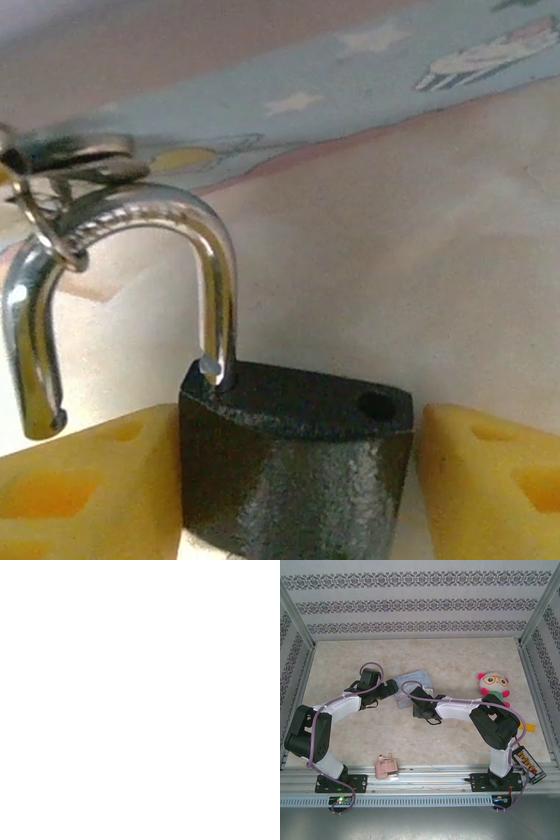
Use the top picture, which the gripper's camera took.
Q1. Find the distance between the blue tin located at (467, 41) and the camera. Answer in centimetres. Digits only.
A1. 5.8

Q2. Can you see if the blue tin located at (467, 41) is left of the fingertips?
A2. no

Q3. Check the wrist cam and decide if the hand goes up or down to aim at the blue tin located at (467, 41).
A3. up

